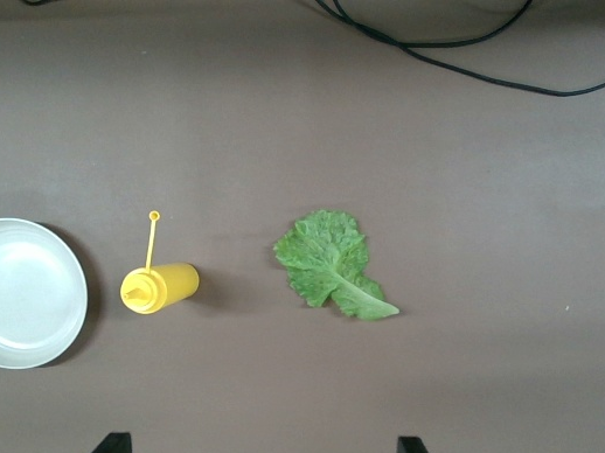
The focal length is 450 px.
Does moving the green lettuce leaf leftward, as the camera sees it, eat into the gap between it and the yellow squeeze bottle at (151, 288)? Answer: yes
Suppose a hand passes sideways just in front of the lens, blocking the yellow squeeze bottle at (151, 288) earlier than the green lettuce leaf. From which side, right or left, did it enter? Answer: left
